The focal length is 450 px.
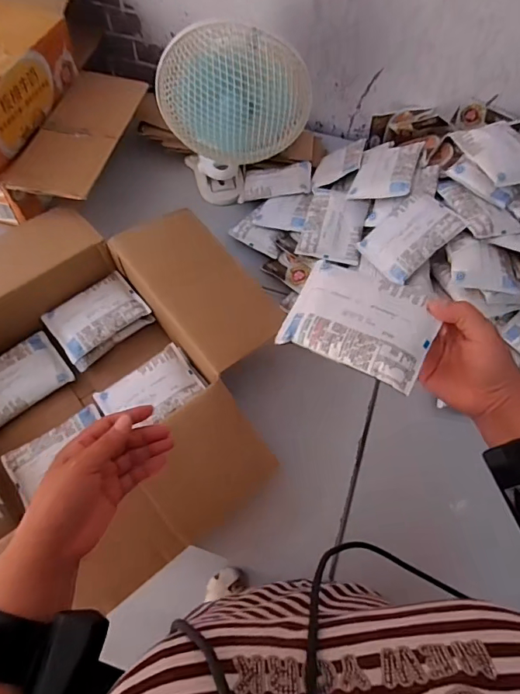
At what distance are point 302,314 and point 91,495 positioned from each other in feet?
0.78

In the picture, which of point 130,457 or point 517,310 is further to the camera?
point 517,310

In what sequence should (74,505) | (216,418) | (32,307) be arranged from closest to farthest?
1. (74,505)
2. (216,418)
3. (32,307)

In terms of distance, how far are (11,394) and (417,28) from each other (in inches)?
32.73

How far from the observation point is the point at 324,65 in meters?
0.80

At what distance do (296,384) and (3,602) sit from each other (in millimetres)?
390

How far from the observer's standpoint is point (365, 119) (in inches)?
34.27

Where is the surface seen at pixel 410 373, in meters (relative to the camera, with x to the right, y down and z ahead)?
(0.126, 0.022, 0.373)

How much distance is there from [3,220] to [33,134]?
0.15 metres

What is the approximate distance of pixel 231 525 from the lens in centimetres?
53.8

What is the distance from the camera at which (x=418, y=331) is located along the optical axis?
38.6 centimetres

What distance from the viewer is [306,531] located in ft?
1.84

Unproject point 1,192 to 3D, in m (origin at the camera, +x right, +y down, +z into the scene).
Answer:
(-0.413, -0.246, 0.714)

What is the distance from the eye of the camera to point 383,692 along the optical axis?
206 mm

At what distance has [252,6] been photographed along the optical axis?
729 mm

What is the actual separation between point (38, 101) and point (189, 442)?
0.61m

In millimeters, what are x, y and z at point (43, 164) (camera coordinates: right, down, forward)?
(-340, -286, 702)

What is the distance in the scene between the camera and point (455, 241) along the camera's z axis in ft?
2.17

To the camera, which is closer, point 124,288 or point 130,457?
point 130,457

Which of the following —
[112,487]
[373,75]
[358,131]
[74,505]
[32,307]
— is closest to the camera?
[74,505]

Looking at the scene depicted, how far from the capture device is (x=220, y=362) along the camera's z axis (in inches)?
22.51

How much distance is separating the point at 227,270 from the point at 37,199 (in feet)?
1.36

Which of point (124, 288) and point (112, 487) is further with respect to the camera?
point (124, 288)
